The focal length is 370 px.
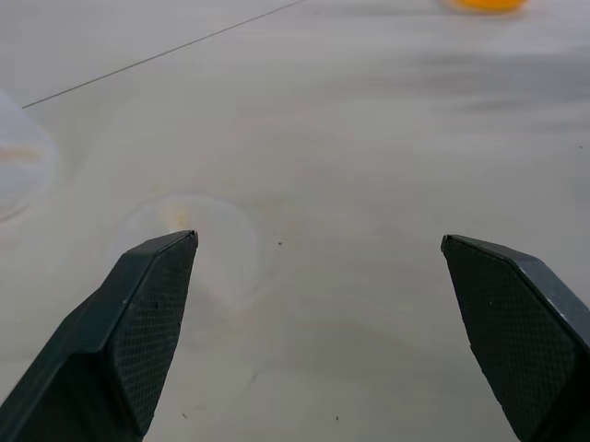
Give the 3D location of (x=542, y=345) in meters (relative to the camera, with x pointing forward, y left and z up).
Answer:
(0.062, -0.043, -0.022)

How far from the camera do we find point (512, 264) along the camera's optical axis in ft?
0.234

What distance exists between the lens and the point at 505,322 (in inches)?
2.83

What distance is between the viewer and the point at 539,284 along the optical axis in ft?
0.216

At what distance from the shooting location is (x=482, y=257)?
3.20 inches

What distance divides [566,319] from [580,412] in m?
0.014

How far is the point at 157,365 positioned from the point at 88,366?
0.019 metres

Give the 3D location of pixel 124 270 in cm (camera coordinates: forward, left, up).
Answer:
(6.9, 3.3, -0.9)

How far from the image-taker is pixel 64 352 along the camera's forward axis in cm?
5.5

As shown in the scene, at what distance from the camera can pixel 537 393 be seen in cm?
6.3

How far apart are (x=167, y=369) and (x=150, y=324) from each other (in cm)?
1.6

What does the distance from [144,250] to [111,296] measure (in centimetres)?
1.7

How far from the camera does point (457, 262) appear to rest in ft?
0.312

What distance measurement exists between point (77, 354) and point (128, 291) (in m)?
0.013

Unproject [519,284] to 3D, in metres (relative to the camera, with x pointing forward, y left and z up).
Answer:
(0.068, -0.042, -0.012)

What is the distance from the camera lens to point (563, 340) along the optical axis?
2.28 inches

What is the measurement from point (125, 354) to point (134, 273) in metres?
0.015

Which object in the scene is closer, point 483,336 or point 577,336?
point 577,336

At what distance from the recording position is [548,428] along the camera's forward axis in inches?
2.40

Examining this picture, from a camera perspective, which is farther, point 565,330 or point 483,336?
point 483,336
